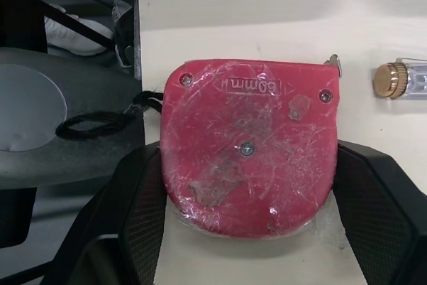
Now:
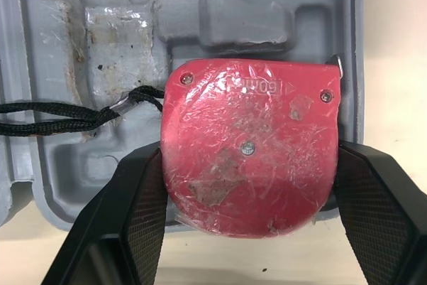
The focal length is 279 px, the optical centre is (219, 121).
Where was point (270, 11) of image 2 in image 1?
out of view
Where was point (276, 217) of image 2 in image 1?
moved
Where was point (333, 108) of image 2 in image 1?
moved
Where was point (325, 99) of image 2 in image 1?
moved
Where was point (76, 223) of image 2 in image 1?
on the gripper
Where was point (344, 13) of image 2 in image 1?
out of view
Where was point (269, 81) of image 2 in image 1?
moved
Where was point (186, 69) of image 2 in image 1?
moved
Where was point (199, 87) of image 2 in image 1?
moved
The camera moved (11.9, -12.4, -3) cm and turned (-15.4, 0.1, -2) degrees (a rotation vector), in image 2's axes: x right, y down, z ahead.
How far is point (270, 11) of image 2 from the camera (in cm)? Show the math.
Same point in image 1: out of view, so can't triangulate
Estimated depth ≈ 10.5 cm
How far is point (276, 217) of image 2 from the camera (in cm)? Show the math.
Same point in image 1: it moved, so can't triangulate
Estimated depth ≈ 8.3 cm
